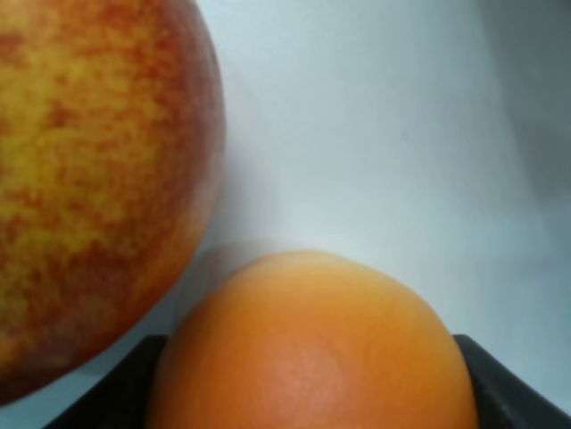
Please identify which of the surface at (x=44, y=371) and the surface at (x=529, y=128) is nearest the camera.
the surface at (x=44, y=371)
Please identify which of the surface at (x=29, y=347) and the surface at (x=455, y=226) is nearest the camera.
the surface at (x=29, y=347)
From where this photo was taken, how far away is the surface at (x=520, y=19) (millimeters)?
118 mm
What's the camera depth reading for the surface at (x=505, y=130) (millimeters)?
123 mm
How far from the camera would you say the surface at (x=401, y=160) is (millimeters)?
123 mm
